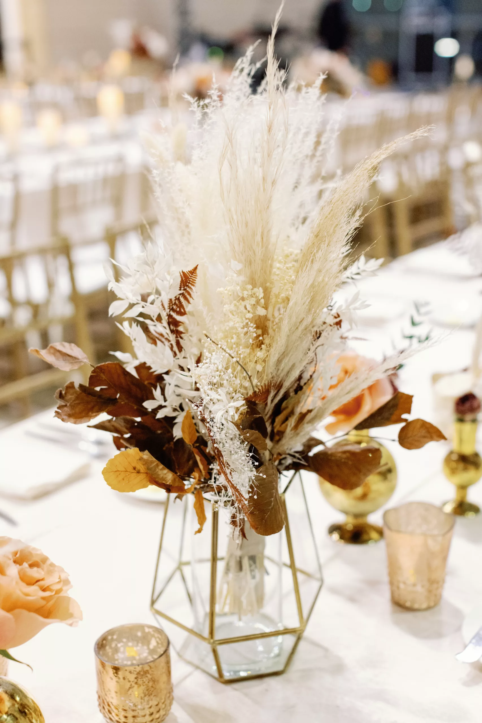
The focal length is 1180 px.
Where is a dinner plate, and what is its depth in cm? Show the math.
Position in the image: (438, 262)
Opposite edges: (400, 257), (473, 267)
Size in pixels = sqrt((473 - 400)**2 + (267 - 257)**2) = 74 px
Real size ~ 15.3 cm
Depth = focal length * real size / size in pixels = 1180 * 15.3 / 74 = 244.0 cm
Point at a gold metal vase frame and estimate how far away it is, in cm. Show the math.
Position in the image: (213, 580)
Opposite edges: (171, 639), (314, 545)
Size in pixels = sqrt((314 - 171)**2 + (639 - 545)**2) = 171 px
Real size ~ 16.1 cm
Depth = focal length * real size / size in pixels = 1180 * 16.1 / 171 = 111.1 cm
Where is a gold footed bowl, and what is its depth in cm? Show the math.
Position in the image: (361, 496)
Opposite edges: (349, 544), (374, 439)
Size in pixels = sqrt((374 - 349)**2 + (544 - 439)**2) = 108 px
Real size ~ 11.9 cm
Depth = focal length * real size / size in pixels = 1180 * 11.9 / 108 = 130.0 cm
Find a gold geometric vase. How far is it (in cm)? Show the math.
Position in the image: (236, 588)
Opposite edges: (210, 674), (282, 475)
Size in pixels = sqrt((282 - 210)**2 + (674 - 475)**2) = 212 px
Real size ~ 20.3 cm
Depth = focal length * real size / size in pixels = 1180 * 20.3 / 212 = 113.0 cm
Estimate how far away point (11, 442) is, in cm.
155.8
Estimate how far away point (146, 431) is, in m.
1.058
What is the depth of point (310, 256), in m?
0.974
